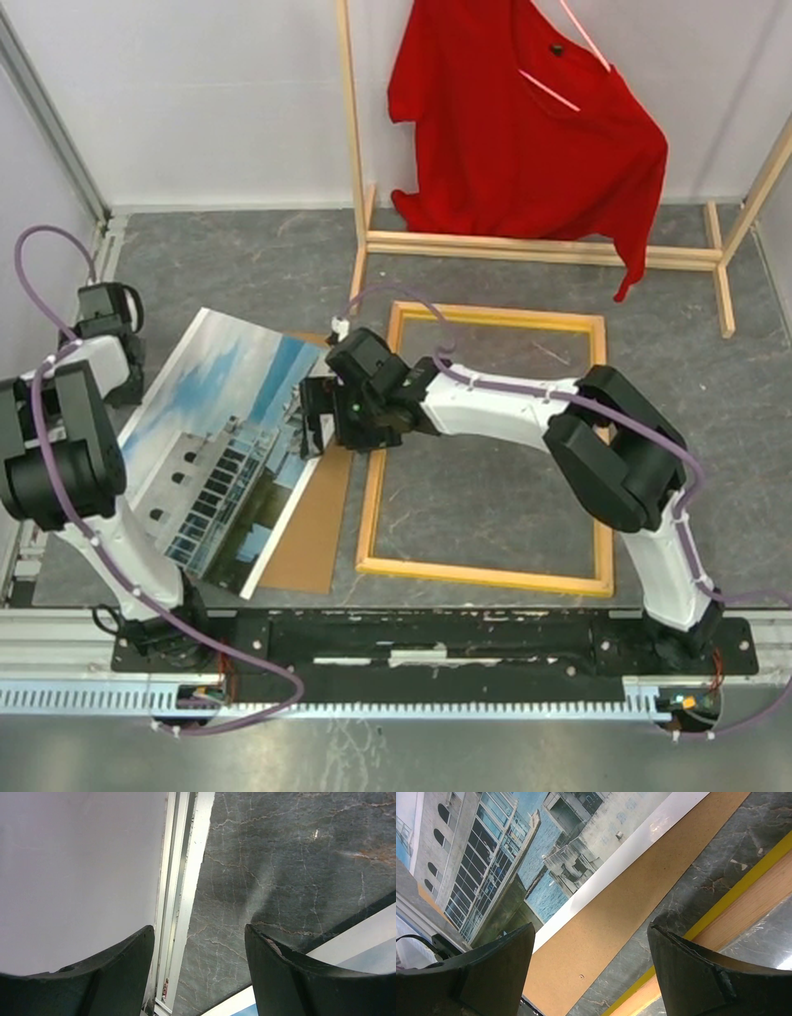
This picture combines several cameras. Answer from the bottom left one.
Q1. fingers to the metal rail at (x=180, y=899) how far
In m, please. Digits only.
A1. 0.071

